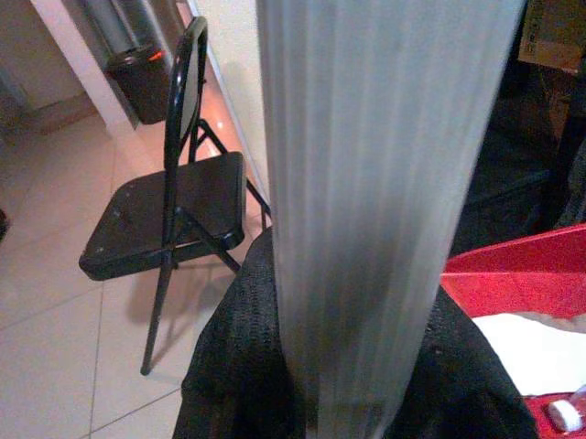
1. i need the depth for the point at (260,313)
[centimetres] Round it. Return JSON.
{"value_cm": 6}
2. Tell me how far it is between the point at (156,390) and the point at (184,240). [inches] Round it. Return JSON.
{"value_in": 17}
